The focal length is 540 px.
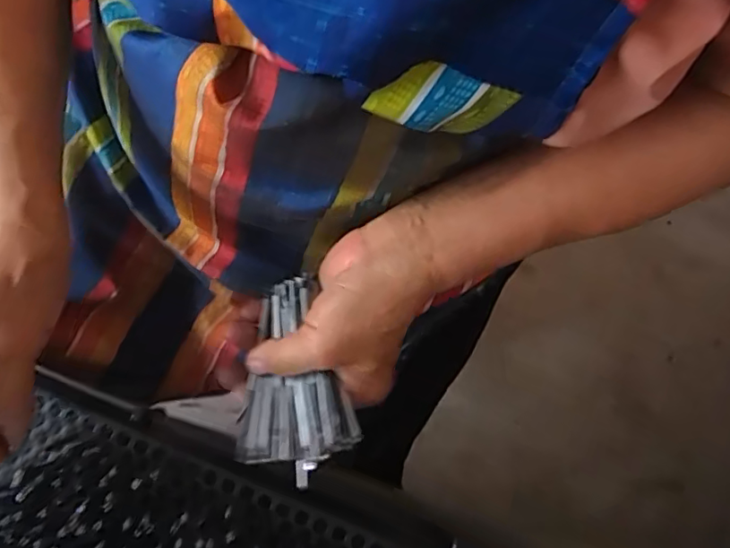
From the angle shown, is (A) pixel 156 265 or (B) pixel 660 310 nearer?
(A) pixel 156 265

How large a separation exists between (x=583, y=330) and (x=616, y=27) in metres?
0.884

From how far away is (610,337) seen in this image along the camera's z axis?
1.000 metres

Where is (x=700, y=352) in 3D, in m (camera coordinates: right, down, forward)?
(0.540, 0.124, 0.976)

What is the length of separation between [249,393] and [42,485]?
0.122 m

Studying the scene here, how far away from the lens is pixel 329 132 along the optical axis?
26.0cm

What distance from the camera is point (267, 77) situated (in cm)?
25.6

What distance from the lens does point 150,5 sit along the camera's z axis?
0.203m

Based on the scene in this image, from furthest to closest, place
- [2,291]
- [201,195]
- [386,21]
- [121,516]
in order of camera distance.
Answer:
[201,195], [121,516], [2,291], [386,21]

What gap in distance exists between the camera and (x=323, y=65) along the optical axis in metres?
0.175

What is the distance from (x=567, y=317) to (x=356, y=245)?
0.787 meters

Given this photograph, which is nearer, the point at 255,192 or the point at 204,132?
the point at 204,132

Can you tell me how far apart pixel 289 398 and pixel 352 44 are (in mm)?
212

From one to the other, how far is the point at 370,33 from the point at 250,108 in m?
0.106

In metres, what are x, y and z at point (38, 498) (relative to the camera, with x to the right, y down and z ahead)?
(-0.177, 0.121, 0.281)

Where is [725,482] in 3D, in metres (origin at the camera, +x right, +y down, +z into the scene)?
(0.556, 0.323, 0.955)

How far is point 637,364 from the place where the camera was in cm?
98.4

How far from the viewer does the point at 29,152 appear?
274mm

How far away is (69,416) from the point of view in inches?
12.98

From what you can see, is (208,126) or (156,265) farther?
(156,265)

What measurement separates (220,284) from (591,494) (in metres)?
0.768

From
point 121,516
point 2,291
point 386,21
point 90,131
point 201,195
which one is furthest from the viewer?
point 90,131

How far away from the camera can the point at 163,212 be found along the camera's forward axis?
41.1cm
